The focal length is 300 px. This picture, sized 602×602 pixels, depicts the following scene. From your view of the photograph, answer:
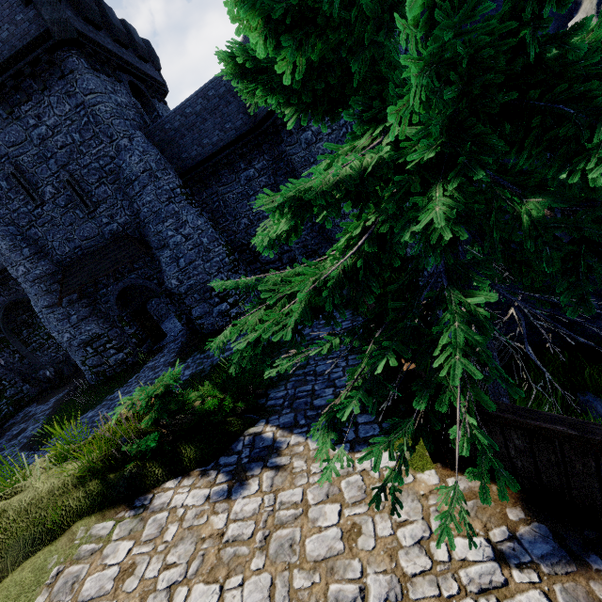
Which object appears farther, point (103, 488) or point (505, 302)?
point (505, 302)

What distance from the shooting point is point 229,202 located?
1733cm

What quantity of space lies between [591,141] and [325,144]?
2.02m

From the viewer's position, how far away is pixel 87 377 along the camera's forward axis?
1877 cm

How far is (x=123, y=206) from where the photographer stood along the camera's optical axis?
50.5 ft

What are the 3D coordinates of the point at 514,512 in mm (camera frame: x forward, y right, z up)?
(3090, 2197, -2168)

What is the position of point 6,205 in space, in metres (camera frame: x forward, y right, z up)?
(15.33, -15.02, 4.86)

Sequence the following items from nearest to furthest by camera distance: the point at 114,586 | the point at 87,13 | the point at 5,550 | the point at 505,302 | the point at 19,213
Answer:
the point at 114,586
the point at 5,550
the point at 505,302
the point at 87,13
the point at 19,213

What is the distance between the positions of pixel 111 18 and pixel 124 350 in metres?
18.0

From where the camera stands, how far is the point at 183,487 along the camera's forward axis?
475 cm

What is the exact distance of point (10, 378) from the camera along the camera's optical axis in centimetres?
2212

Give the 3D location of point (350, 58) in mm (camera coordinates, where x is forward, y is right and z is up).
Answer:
(3025, 496, 2434)

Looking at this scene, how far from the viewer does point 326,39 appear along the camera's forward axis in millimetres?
2525

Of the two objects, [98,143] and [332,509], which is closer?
[332,509]

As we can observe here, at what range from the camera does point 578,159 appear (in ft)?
5.26

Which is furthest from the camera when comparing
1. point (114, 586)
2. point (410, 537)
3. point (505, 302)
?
point (505, 302)

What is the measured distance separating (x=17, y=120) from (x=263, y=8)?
723 inches

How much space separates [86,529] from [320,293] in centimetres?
492

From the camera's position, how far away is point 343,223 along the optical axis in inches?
143

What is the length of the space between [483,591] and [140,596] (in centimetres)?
359

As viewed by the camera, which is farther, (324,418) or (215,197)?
(215,197)

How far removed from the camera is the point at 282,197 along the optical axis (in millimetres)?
2137

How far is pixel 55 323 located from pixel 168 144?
38.5ft
